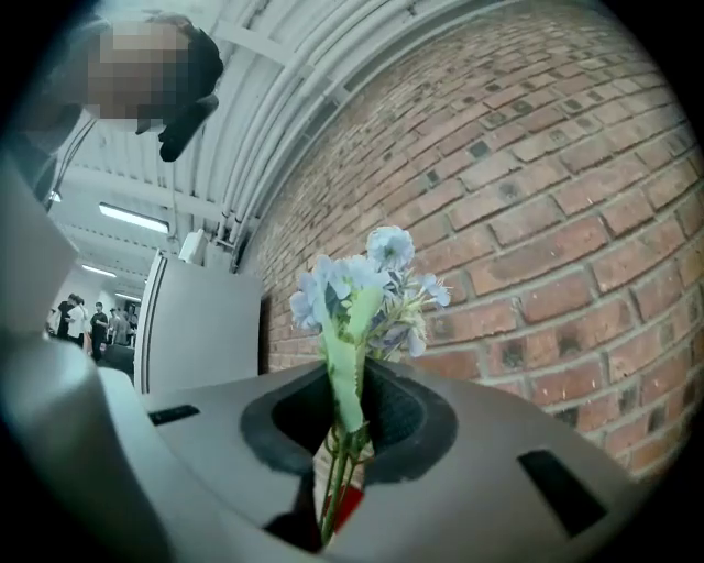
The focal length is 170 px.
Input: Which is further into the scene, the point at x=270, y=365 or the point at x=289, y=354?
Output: the point at x=270, y=365
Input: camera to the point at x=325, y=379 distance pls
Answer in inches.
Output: approximately 3.3 inches
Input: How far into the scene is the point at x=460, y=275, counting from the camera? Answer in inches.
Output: approximately 9.4 inches
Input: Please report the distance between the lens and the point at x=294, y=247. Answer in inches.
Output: approximately 29.6 inches
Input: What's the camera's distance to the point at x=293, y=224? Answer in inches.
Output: approximately 33.1 inches
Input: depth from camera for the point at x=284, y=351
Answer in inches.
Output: approximately 25.1 inches
